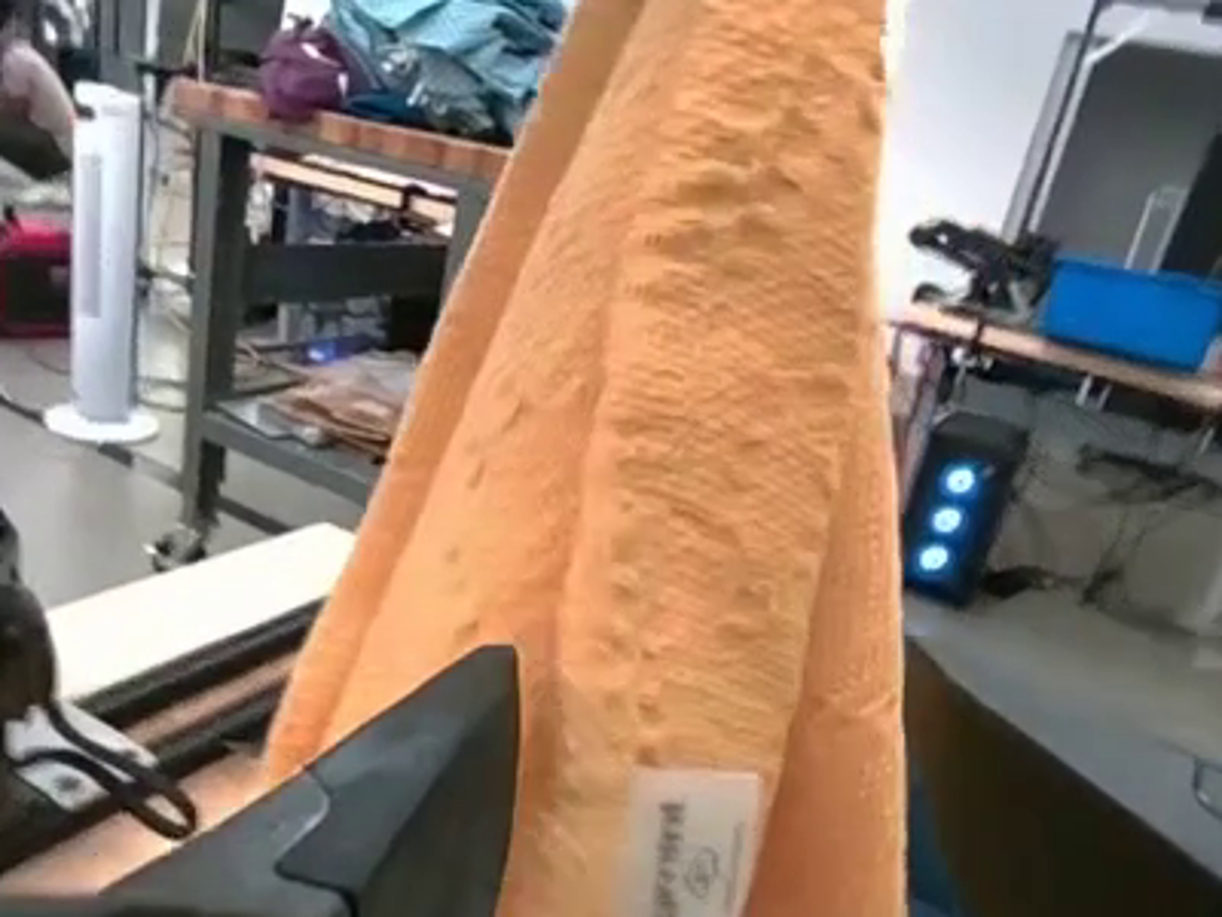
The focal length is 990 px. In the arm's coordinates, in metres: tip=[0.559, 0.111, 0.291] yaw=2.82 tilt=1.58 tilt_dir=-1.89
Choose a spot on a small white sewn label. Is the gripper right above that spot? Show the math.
Small white sewn label: at (685, 881)
Where the gripper would land: (683, 791)
Offset right in the image ≈ 0.002 m
Offset up in the image ≈ 0.000 m
Image right, in the arm's axes = (cos(yaw), sin(yaw)) = (cos(2.82), sin(2.82)) = (-0.949, 0.316)
Image up, in the arm's axes = (-sin(yaw), cos(yaw)) = (-0.316, -0.949)
Move = offset right × image right + offset up × image up = 0.002 × (-0.949, 0.316) + 0.000 × (-0.316, -0.949) = (-0.002, 0.001) m
New position = tip + move = (0.559, 0.111) + (-0.002, 0.001) = (0.557, 0.112) m
Distance to move = √((-0.002)² + 0.001²) = 0.002 m
Lined up (within 0.02 m)? 0.002 < 0.02, so yes
